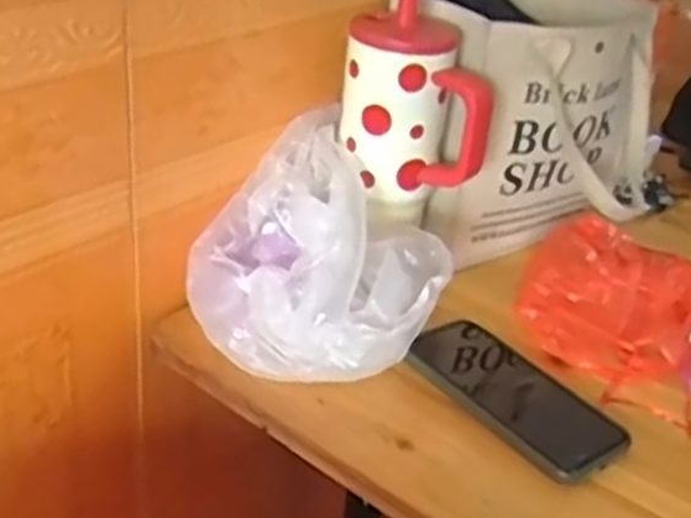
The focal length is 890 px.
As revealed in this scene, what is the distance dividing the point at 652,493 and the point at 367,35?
1.275 ft

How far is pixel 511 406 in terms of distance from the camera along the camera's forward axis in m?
0.901

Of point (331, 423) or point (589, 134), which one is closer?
point (331, 423)

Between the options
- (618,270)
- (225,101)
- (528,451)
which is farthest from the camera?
(618,270)

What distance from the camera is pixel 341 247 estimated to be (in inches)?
24.69

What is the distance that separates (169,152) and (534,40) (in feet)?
1.009

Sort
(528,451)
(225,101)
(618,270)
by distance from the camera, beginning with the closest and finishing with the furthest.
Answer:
(528,451), (225,101), (618,270)

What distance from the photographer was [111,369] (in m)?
0.688

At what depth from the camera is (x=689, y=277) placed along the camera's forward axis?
2.509 ft

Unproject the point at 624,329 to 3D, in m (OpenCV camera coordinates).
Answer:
(0.225, 0.057, 0.718)

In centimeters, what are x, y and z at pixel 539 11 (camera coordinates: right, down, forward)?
(20.6, -26.3, 93.1)

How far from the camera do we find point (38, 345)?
62.7cm

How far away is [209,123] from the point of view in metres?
0.659

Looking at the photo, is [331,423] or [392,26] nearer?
[331,423]

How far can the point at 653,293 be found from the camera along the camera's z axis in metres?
0.765

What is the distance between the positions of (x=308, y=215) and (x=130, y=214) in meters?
0.132

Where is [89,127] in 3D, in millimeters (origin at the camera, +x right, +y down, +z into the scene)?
(-170, -87, 590)

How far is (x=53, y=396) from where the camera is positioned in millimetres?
655

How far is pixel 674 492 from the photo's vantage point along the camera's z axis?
58.1cm

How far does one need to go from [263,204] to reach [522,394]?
352 mm

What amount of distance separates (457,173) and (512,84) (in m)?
0.108

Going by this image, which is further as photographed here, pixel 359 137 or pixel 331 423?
pixel 359 137

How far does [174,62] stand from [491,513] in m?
0.369
